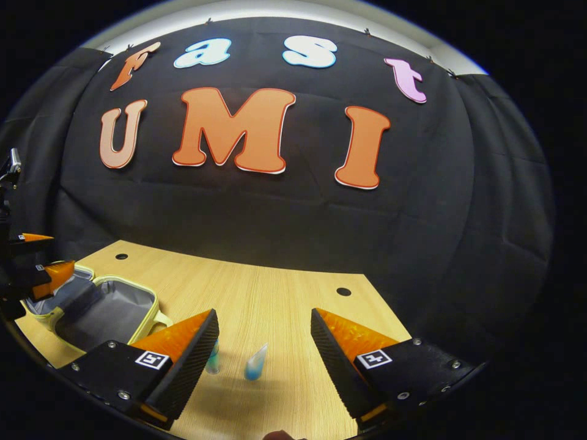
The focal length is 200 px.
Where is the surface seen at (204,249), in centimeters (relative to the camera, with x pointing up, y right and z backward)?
(-12.3, -32.1, -65.3)

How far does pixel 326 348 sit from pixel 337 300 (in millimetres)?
519

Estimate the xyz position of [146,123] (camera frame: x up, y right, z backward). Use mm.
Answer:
(394, -489, -458)

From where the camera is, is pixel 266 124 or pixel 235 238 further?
pixel 235 238

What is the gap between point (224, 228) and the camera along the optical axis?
0.62 meters

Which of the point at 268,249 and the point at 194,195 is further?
the point at 268,249

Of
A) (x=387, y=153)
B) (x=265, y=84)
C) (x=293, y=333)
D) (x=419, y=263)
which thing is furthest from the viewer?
(x=419, y=263)

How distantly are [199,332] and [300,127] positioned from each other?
22.80 inches

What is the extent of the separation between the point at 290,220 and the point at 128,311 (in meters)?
0.57

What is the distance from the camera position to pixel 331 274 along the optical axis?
2.396ft

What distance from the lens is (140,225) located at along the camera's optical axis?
1.945 feet

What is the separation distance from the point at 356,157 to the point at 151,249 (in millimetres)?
849

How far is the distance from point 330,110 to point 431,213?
21.90 inches

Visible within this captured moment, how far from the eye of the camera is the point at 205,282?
21.27 inches

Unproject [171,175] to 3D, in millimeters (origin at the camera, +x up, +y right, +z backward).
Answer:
(173, -392, -537)

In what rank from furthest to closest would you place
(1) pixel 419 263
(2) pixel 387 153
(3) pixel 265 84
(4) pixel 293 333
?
(1) pixel 419 263, (2) pixel 387 153, (3) pixel 265 84, (4) pixel 293 333

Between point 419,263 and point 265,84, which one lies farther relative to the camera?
point 419,263

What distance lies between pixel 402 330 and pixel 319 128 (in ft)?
2.35

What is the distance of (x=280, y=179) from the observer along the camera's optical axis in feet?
1.88

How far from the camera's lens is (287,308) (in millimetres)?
499

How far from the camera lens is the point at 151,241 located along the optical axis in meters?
0.62

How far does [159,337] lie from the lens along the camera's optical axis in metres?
0.08

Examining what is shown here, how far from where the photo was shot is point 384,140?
1.760 feet
